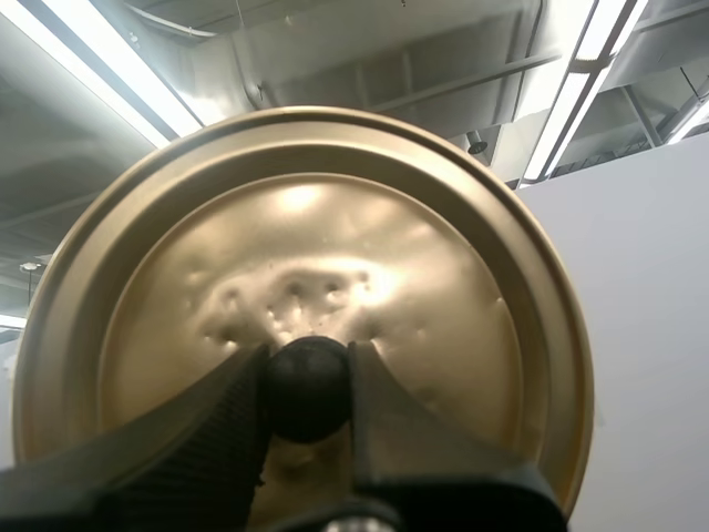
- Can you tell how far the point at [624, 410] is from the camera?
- The depth is 38.4 cm.
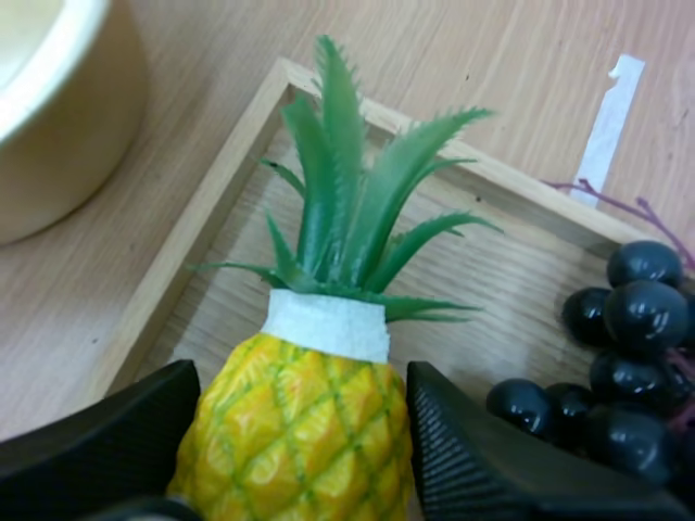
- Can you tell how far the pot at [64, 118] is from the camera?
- The depth is 11.3 cm.
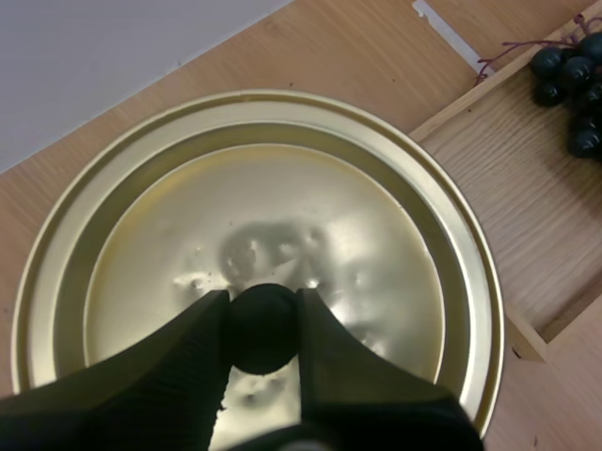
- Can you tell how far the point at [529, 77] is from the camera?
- The depth is 27.5 cm.
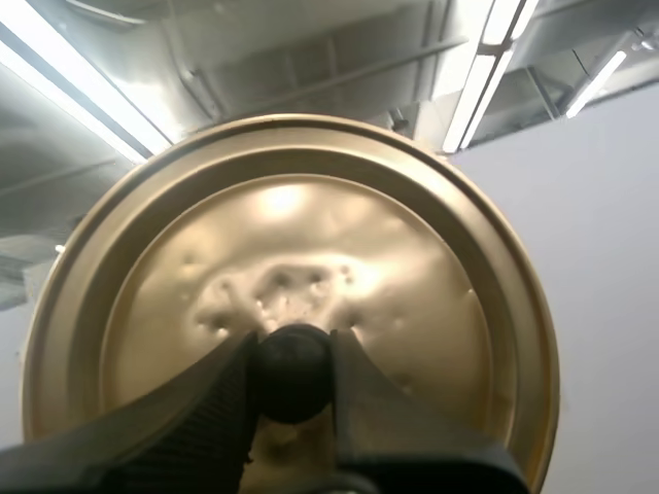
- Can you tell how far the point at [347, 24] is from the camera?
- The depth is 166.6 cm.
